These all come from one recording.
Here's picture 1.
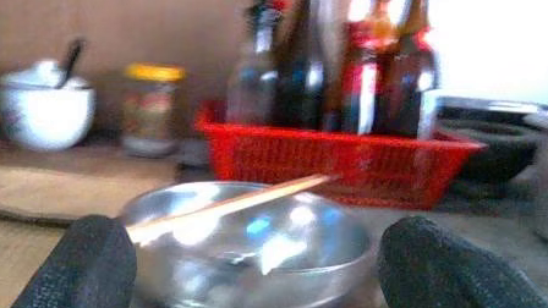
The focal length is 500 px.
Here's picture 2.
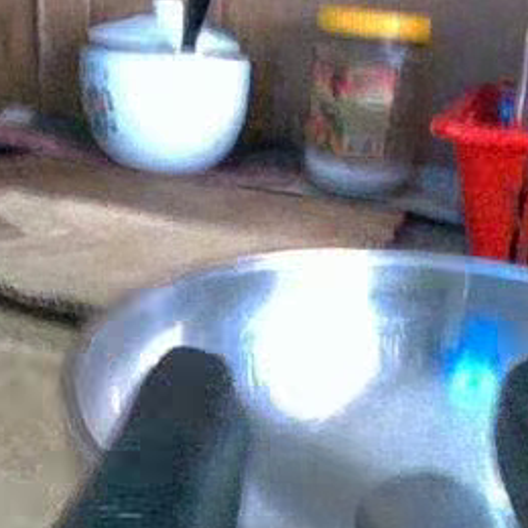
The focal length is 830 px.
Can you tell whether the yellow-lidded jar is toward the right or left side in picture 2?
Right
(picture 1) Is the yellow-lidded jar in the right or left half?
Left
